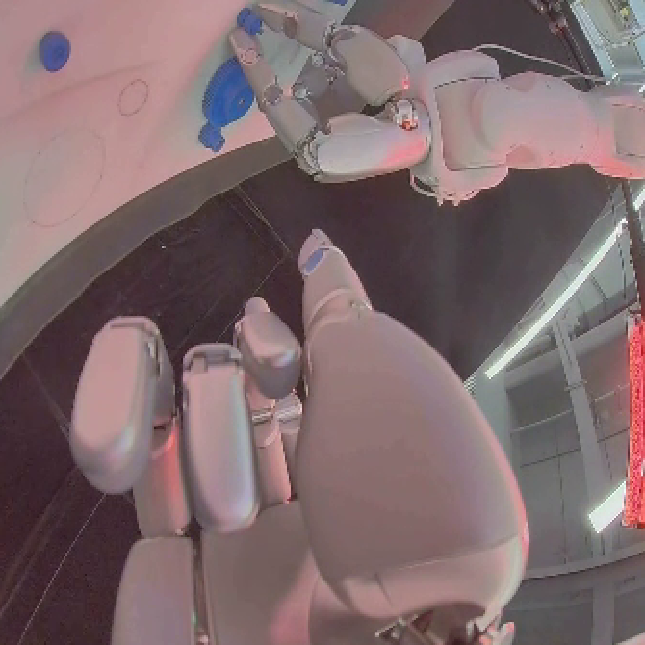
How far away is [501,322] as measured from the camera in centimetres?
94.5

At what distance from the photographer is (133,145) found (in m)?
0.161

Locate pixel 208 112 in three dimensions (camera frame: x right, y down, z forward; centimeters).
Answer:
(-10.4, -15.3, 19.8)

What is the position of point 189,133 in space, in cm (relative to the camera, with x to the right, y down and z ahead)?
(-12.9, -14.7, 21.2)

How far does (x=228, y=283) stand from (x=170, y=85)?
661 millimetres

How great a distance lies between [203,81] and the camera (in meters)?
0.175

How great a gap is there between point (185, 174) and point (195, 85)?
0.100m

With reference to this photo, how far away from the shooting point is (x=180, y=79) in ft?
0.505

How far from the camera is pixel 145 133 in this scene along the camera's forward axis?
163 millimetres

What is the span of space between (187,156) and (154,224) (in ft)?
0.255

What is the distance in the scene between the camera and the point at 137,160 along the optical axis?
6.97 inches

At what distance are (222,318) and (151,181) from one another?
58.7cm

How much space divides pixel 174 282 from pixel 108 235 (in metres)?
0.513

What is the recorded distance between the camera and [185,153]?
229 mm

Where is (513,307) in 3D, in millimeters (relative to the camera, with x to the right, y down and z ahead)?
(778, -61, 897)

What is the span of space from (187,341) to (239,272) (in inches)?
9.59

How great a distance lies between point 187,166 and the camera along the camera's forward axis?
0.249 m

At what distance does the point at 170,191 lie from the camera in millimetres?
253
